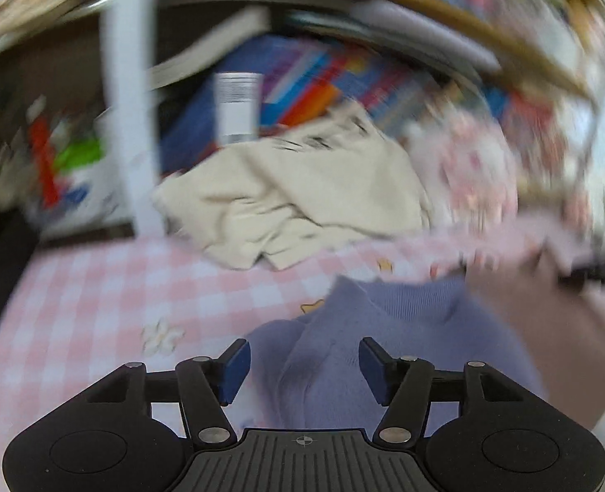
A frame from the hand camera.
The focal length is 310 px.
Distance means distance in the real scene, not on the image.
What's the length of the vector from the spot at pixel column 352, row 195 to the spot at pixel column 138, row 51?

29.3 cm

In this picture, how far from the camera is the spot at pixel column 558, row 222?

52.2 cm

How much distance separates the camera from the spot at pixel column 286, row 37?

34.8 cm

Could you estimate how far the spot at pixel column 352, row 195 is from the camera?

36.7 cm

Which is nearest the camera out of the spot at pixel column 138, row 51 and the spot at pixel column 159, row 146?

the spot at pixel column 138, row 51

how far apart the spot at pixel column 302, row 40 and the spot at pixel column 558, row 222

64.0 cm

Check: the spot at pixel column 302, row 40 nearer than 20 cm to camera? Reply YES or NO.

NO

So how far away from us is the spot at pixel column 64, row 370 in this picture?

18.6 cm

